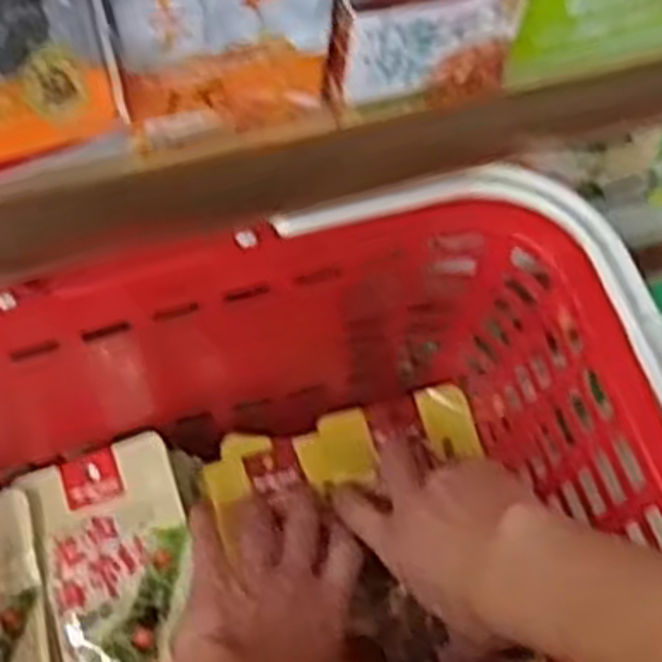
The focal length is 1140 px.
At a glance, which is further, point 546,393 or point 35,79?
point 546,393

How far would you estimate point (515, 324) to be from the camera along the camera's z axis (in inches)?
24.43

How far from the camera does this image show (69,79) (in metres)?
0.401

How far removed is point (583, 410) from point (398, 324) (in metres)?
0.141

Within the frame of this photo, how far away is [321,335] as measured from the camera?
0.675m

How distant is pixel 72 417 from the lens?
669 millimetres

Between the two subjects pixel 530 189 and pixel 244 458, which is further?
pixel 244 458

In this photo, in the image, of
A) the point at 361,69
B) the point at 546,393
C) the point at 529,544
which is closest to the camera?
the point at 361,69

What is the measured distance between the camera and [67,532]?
64.7cm

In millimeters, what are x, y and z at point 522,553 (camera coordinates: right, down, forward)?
(82, 96, 508)

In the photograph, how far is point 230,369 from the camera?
0.675 meters

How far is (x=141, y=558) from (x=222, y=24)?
34.2cm

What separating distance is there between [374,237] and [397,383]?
17.5 cm

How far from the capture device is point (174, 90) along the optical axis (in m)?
0.427

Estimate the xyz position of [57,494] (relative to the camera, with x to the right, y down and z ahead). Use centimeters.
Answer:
(-15.9, 9.5, 65.7)

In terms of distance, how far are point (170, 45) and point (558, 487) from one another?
13.02 inches

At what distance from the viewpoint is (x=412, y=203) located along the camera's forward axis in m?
0.546

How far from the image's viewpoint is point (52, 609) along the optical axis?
2.059ft

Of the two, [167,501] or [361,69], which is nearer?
[361,69]

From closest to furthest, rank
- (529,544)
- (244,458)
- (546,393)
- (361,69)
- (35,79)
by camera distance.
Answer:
(35,79) < (361,69) < (529,544) < (546,393) < (244,458)

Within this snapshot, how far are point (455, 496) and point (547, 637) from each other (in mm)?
104

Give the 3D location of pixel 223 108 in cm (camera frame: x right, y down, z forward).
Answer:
(-4.3, -8.8, 44.8)

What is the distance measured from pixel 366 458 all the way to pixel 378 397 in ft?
0.126
